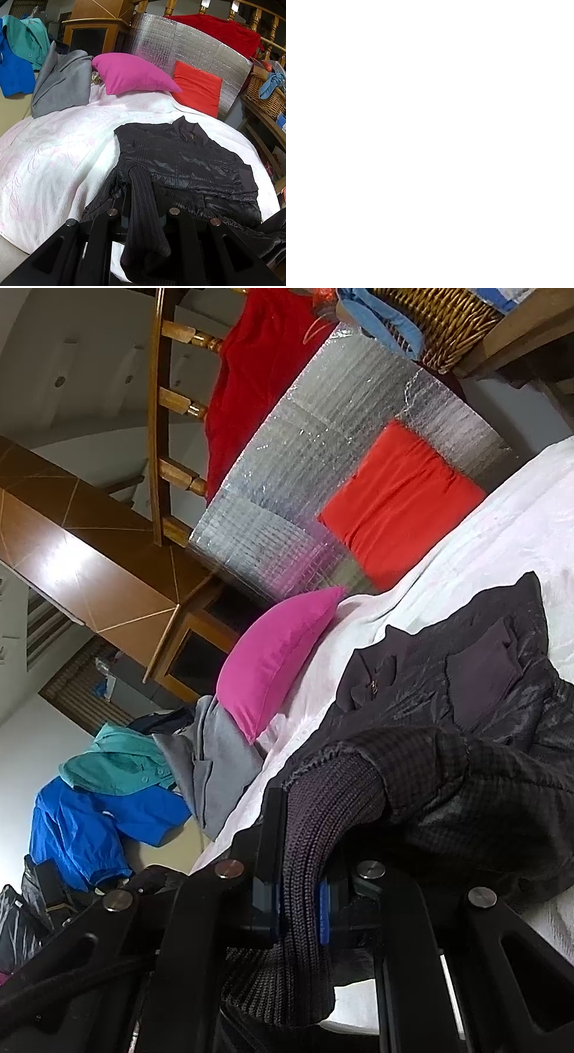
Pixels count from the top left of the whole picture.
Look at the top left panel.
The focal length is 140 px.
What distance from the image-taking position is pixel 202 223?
6.5 cm

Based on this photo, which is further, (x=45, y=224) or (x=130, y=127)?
(x=130, y=127)

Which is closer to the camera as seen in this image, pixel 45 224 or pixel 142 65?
pixel 45 224

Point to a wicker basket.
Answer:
(275, 103)

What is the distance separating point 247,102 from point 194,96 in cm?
52.1

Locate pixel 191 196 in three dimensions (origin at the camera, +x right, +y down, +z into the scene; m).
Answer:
(0.113, 0.123, 0.283)

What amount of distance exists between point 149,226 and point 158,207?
1.5cm

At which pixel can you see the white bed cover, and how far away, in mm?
(41,158), 282 mm

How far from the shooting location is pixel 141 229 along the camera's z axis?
6.2cm

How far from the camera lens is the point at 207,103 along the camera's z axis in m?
0.87

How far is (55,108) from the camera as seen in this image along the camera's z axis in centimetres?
43.8

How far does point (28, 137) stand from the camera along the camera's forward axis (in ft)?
1.06

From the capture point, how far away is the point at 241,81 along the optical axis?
0.84 m

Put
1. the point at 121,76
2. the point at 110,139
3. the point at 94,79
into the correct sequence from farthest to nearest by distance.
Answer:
the point at 94,79, the point at 121,76, the point at 110,139

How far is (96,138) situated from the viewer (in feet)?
1.25

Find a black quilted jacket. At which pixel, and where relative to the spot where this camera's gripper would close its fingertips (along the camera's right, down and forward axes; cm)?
(184, 158), offset (11.3, -0.1, 21.4)

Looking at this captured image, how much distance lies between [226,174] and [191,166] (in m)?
0.14

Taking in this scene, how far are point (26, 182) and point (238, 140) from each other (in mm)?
995

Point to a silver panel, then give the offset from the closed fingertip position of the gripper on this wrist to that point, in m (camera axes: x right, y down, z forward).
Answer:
(184, 44), offset (0.321, -0.795, 0.659)

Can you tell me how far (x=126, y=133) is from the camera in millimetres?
377

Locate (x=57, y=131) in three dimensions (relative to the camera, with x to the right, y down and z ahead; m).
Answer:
(-0.276, -0.042, 0.374)

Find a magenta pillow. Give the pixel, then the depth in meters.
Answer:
[134, 75], 0.499 meters

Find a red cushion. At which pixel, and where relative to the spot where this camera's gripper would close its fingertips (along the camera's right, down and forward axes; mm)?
(197,86), offset (405, -462, 741)
